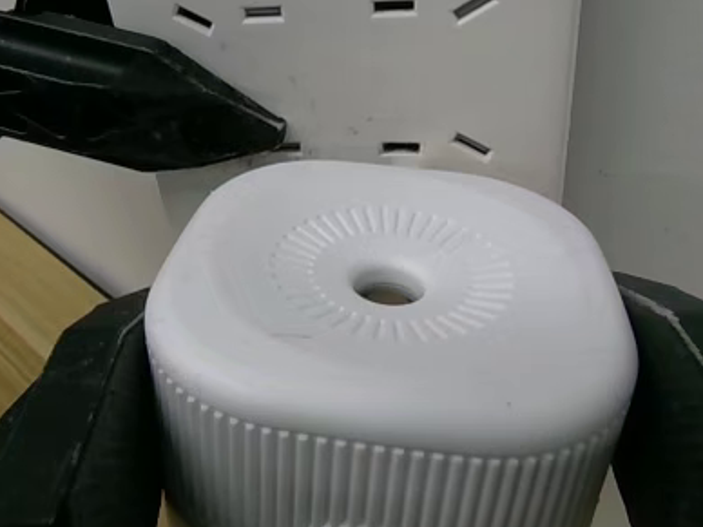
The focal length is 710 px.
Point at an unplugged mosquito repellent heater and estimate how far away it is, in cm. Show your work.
Position in the image: (392, 350)
Edges: (158, 389), (615, 441)
Apparent size = √((615 - 158)² + (441 - 389)²) = 460 px
True size ≈ 4.8 cm
Distance = focal length · true size / apparent size = 710 · 4.8 / 460 = 7.4 cm
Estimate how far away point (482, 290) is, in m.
0.087
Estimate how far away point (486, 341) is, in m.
0.077
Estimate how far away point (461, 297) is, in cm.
8.5
